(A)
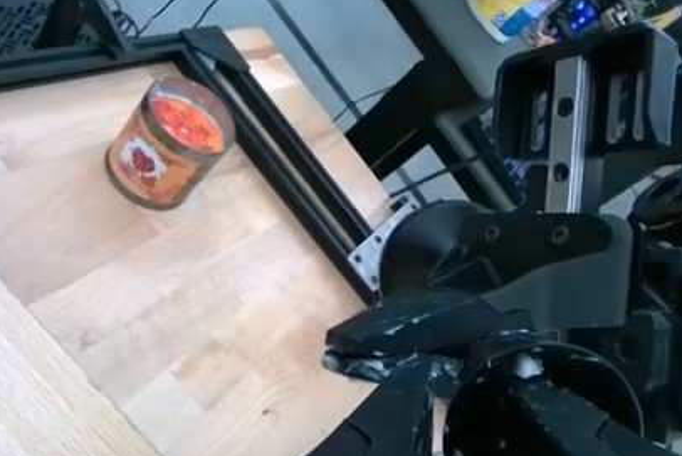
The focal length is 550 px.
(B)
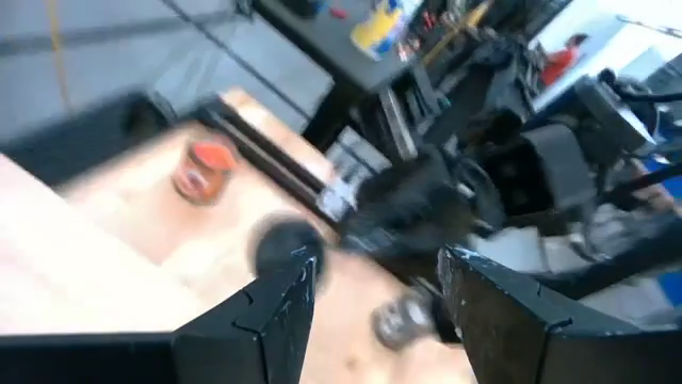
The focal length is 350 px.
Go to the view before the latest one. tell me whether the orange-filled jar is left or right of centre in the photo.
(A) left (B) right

(A)

